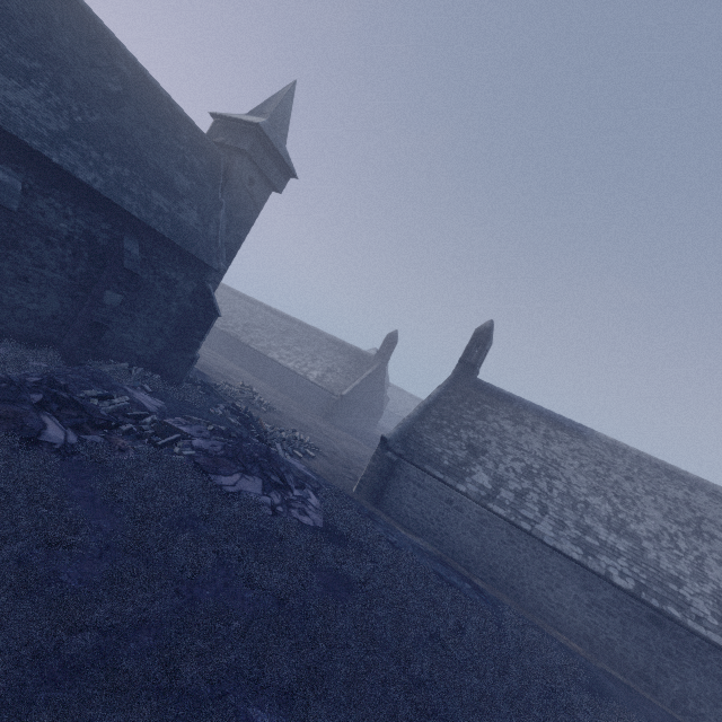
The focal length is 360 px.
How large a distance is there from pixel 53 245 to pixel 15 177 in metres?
2.41

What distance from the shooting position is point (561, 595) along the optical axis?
14820 mm

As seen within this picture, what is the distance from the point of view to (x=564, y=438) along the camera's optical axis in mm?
20594

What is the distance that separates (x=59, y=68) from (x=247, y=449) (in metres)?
15.8

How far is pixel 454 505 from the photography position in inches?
674

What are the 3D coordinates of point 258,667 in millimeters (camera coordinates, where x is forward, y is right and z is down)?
(5789, -1637, 4912)

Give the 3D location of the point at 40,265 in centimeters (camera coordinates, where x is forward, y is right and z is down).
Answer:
(1366, -1215, -361)

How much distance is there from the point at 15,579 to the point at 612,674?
60.2 ft

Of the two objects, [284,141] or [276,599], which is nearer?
[276,599]

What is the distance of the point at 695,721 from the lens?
41.3 feet

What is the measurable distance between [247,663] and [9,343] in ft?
49.7

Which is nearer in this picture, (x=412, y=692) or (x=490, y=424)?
(x=412, y=692)

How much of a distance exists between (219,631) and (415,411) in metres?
15.9

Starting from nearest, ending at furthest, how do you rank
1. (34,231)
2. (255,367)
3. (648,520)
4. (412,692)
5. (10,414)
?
1. (412,692)
2. (10,414)
3. (34,231)
4. (648,520)
5. (255,367)

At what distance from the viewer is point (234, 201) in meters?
21.8

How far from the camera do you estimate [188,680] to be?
200 inches

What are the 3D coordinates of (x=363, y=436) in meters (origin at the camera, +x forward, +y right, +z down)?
(41.84, 0.33, 8.70)

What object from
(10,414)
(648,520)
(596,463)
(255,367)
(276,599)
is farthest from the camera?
(255,367)

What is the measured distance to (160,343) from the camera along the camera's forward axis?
1903 centimetres

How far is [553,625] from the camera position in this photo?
48.1 feet

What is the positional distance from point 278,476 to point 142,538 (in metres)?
6.88

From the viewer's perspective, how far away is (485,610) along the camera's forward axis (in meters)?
11.9

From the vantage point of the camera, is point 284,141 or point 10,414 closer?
point 10,414
